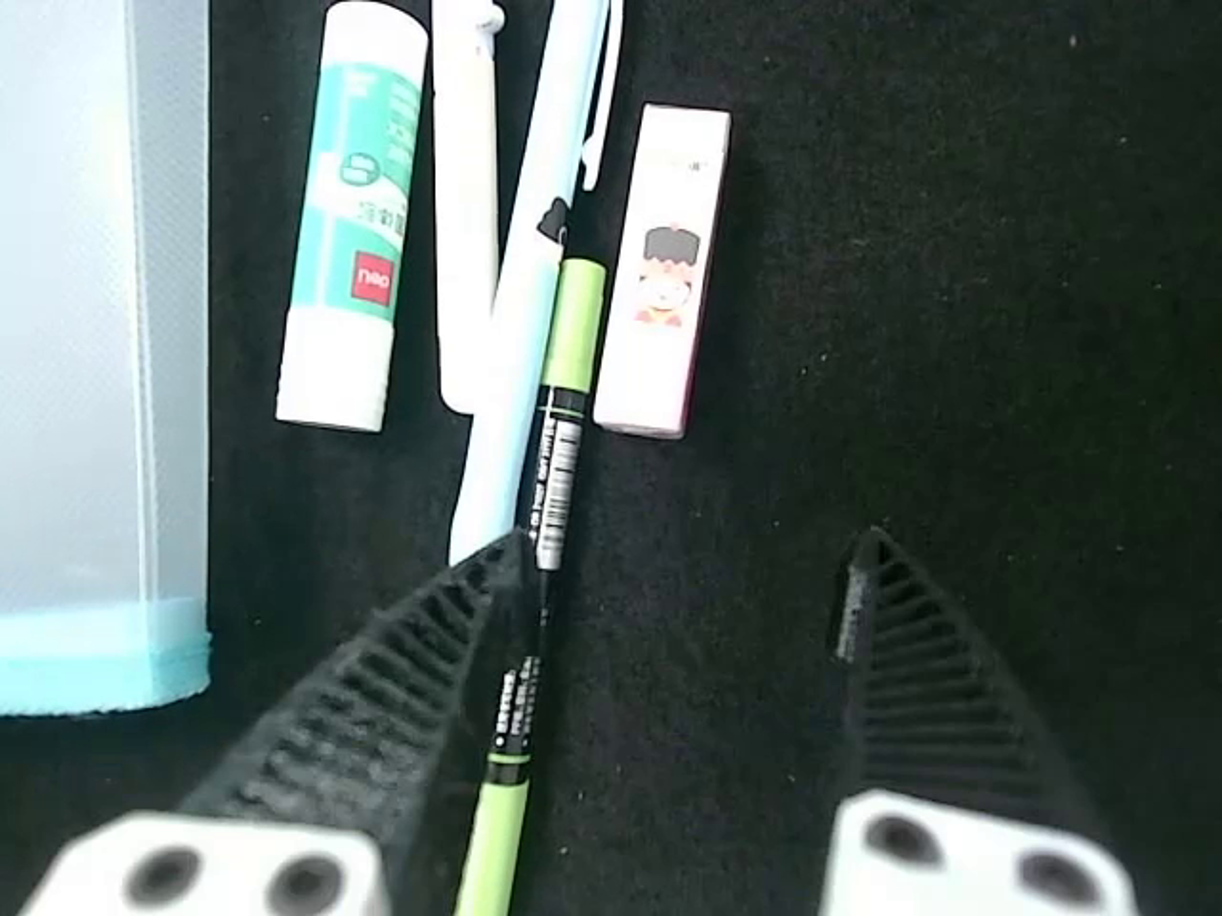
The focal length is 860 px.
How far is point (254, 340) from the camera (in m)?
0.186
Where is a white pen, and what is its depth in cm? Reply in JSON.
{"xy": [463, 189], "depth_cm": 17.1}
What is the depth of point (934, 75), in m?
0.164
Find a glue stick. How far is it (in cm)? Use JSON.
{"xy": [354, 241], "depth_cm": 16.5}
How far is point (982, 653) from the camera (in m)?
0.103
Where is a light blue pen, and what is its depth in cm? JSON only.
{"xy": [535, 289], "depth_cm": 16.3}
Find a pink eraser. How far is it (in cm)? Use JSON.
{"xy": [663, 266], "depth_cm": 15.6}
